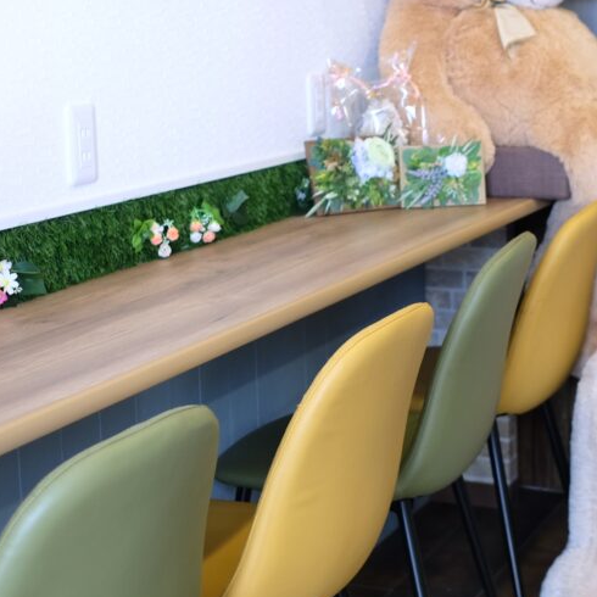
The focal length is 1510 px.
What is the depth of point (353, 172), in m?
3.150
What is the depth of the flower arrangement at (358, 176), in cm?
318.0
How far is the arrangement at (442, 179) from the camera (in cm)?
324.5
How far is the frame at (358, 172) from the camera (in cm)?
318.0
